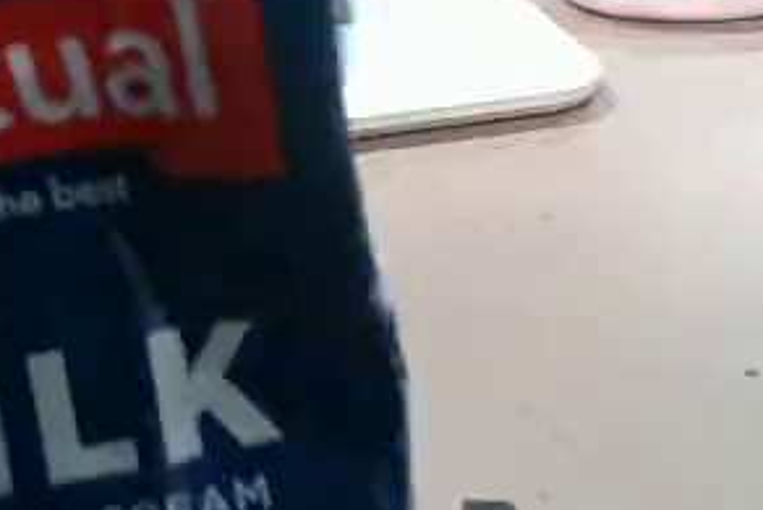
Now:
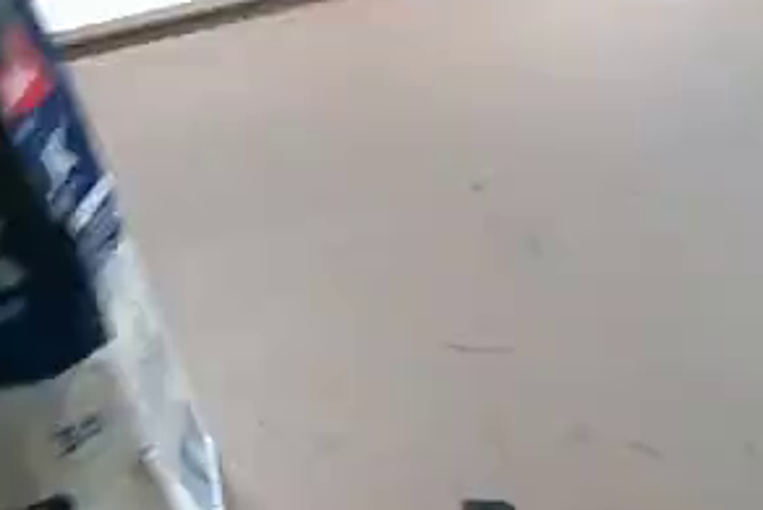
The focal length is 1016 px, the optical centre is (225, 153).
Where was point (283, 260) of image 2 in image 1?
[488, 442]
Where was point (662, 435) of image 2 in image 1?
out of view
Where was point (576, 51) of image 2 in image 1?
out of view
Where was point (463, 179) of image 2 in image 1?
[726, 359]
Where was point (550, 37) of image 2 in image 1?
out of view
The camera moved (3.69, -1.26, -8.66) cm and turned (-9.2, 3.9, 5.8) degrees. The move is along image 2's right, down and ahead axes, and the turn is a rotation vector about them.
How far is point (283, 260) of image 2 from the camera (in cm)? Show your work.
In image 1: (488, 442)
Lens distortion: small
With the camera's turn undone = (488, 442) rotated by (9.2, -3.9, -5.8) degrees = (427, 246)
Disparity in x = 427 − 283 = 144 px
Pixels from centre = 427 − 225 = 202 px
Depth = (focal length × move right − pixels from centre × move ahead) / disparity = (1016 × 3.69 − 202 × (-8.66)) / 144 = (3749.04 − (-1749.32)) / 144 = 5498.36 / 144 = 38.2 cm
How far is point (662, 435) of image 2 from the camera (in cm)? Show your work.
In image 1: out of view, so can't triangulate
Depth ≈ 28.2 cm
